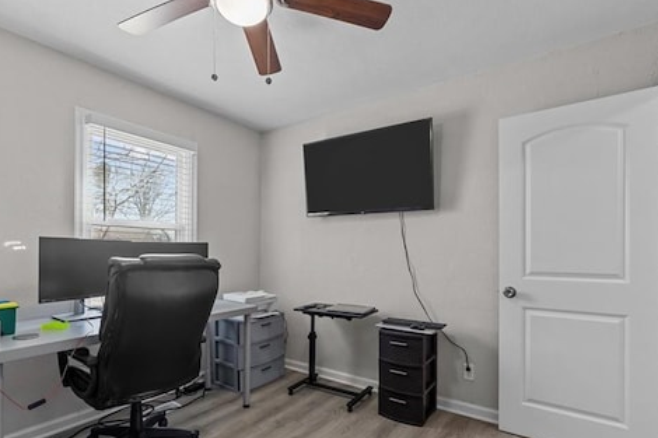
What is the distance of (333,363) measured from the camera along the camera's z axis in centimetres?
324

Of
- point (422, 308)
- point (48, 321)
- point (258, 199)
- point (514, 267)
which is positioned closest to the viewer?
point (48, 321)

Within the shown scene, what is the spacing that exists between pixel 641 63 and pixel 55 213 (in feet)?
12.0

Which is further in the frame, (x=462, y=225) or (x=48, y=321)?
(x=462, y=225)

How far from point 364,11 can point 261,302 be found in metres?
2.28

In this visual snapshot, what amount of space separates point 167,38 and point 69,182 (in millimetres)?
1135

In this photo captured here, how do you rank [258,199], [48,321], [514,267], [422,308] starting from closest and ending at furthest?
1. [48,321]
2. [514,267]
3. [422,308]
4. [258,199]

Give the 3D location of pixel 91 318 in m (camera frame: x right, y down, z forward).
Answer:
(-1.48, 0.63, 2.16)

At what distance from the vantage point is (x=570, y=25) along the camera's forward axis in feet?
7.48

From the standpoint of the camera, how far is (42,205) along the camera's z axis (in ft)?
7.33

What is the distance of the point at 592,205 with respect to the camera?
2.21 meters

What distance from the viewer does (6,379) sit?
1.96m

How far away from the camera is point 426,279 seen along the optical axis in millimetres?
2875

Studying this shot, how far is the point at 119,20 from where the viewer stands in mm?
2097

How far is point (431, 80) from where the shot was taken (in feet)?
9.57

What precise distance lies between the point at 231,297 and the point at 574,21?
2.96 meters

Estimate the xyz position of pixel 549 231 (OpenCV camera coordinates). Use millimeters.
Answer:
(1338, 91, 2318)

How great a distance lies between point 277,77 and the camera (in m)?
2.79

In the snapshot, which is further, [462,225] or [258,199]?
[258,199]

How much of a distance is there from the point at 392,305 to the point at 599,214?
1501mm

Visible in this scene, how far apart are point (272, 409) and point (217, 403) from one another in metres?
0.44

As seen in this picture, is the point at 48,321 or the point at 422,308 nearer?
the point at 48,321

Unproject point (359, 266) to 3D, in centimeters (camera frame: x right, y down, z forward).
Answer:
(25, 43, 321)
